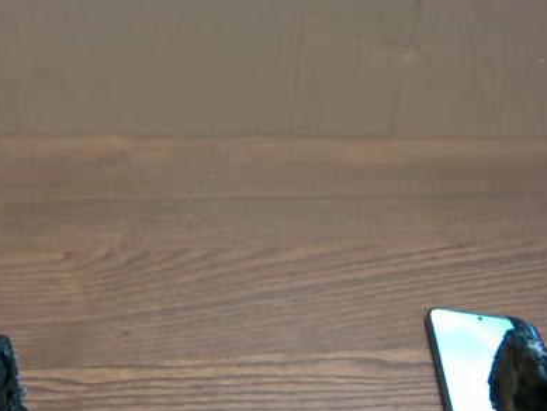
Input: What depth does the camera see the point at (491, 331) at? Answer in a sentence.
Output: It's roughly 13 inches from the lens.
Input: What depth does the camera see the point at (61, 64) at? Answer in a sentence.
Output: It's roughly 21 inches from the lens.
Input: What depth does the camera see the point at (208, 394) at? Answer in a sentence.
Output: It's roughly 11 inches from the lens.
